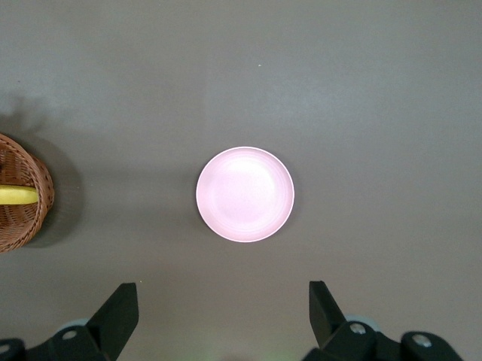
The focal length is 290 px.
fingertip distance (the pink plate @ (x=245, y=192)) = 0.44 m
